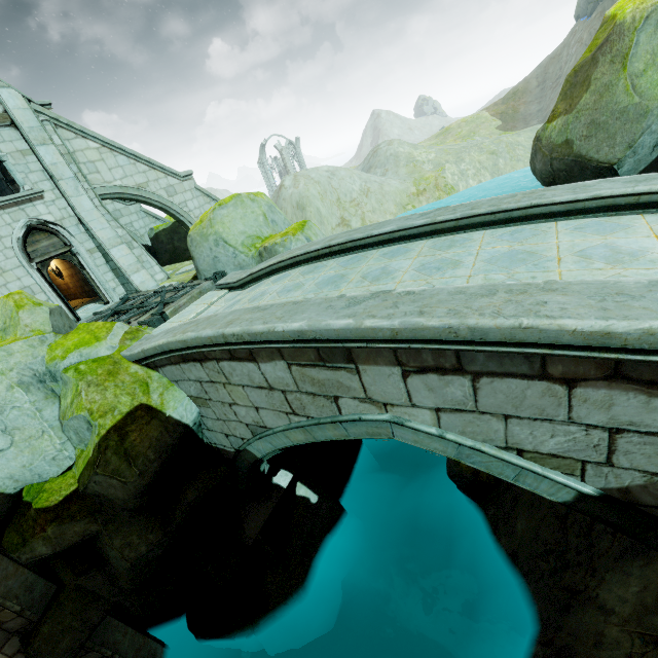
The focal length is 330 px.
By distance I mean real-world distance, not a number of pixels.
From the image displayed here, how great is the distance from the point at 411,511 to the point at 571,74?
12.9 metres

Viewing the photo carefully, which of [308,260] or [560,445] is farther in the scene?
[308,260]

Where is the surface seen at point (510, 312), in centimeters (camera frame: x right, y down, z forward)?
(144, -13, 262)

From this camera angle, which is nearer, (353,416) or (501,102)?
(353,416)

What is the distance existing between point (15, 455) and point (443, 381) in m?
7.75

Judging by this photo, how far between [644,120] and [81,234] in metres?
15.5

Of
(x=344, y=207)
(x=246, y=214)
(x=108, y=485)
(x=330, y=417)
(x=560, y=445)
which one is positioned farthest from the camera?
(x=344, y=207)

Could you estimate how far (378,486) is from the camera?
39.7 feet

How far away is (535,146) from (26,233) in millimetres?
14839

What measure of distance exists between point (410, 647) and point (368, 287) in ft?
34.8

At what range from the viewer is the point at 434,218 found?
5.44 m

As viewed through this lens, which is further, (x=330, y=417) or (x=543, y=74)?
(x=543, y=74)

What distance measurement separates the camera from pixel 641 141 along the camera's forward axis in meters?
6.04

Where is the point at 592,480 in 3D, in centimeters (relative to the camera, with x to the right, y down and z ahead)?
(254, 146, 316)

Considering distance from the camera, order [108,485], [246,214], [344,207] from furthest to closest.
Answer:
[344,207] > [246,214] > [108,485]

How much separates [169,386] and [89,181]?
993 centimetres

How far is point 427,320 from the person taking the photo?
287 cm

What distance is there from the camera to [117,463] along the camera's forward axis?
5488 millimetres

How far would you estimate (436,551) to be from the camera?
416 inches

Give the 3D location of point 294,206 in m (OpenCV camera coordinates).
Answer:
(-4.41, -15.73, 42.12)

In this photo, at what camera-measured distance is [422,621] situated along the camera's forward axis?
9.45 metres

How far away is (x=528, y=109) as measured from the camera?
51.0 m

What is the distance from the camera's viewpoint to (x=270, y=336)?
3949mm
